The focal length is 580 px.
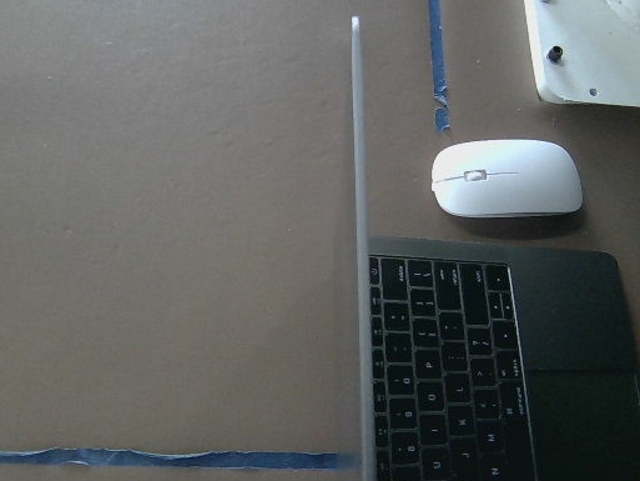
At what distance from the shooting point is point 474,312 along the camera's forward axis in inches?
14.92

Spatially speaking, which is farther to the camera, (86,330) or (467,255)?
(467,255)

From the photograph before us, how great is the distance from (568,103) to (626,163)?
0.214ft

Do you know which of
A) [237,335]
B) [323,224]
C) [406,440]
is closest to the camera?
[406,440]

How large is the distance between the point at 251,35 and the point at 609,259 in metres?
0.313

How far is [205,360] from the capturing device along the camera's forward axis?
0.368m

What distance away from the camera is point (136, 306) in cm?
37.4

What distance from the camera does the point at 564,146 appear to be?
17.70 inches

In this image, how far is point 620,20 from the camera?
48.2 centimetres

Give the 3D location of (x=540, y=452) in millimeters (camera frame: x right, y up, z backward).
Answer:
(136, -131, -356)

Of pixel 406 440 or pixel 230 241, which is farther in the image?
pixel 230 241

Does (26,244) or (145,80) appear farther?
(145,80)

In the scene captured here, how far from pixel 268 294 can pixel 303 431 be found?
3.55 inches

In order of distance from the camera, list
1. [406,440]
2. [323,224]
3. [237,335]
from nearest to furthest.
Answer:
[406,440]
[237,335]
[323,224]

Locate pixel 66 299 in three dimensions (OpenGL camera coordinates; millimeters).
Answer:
(-161, -37, -370)

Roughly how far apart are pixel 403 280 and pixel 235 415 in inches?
5.38

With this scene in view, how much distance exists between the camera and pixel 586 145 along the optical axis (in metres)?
0.452

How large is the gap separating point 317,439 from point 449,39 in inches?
12.79

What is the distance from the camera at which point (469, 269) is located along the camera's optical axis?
39.0 cm

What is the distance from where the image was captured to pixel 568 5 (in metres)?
0.480

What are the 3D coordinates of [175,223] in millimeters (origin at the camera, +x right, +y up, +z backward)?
(-98, 12, -395)

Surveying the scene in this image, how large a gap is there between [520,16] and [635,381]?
0.993ft

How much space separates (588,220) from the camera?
430mm
